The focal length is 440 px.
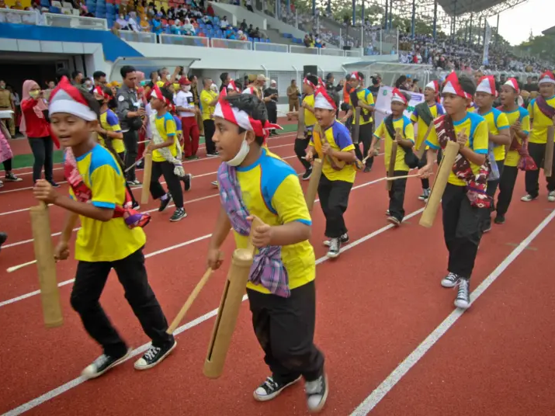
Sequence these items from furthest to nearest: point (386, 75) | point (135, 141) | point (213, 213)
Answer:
point (386, 75) → point (135, 141) → point (213, 213)

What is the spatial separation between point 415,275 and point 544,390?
2077 mm

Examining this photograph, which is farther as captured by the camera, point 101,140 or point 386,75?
point 386,75

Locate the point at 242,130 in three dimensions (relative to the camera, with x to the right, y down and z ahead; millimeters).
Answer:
(-189, -422, 2363)

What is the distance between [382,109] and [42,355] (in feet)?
35.5

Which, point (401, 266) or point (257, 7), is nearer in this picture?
point (401, 266)

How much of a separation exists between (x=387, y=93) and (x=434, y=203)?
30.3ft

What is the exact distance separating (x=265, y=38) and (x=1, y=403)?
104 ft

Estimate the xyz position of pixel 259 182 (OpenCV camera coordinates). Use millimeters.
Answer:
(-98, -143, 2394)

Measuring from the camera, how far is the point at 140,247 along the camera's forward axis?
3.21m

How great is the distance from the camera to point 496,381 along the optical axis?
329 cm

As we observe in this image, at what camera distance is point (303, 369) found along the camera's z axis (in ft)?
8.77

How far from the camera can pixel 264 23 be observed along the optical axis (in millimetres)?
34530

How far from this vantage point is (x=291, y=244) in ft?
7.68

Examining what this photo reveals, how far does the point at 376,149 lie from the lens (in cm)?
724

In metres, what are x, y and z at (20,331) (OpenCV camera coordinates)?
(-2.39, 1.15, 4.06)

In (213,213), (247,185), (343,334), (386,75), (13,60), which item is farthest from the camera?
(386,75)

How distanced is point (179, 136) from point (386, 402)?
6613 mm

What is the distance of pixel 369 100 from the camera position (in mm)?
10744

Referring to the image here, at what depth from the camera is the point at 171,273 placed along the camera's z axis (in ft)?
17.4

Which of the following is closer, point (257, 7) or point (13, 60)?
point (13, 60)

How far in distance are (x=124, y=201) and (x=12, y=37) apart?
15.7m

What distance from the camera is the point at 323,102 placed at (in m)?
5.12
